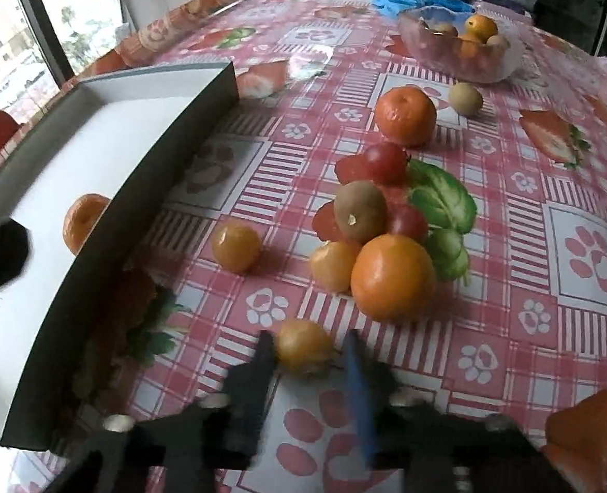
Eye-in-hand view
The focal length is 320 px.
[request] Estimate the distance that separates the point at x=112, y=22 and the tray seen at x=119, y=212.
[reply] Approximately 191.0 cm
[request] Is it the case that the point at x=414, y=64 is closer to the camera than the point at x=226, y=290? Answer yes or no.
[reply] No
[request] distance from camera to the tray seen at x=119, y=212?
[reply] Approximately 14.6 cm
[request] Which is further off, the point at x=418, y=139 or the point at x=373, y=446?
[reply] The point at x=418, y=139
[request] Give me the depth of the point at x=112, y=22.
[reply] Approximately 121.1 cm
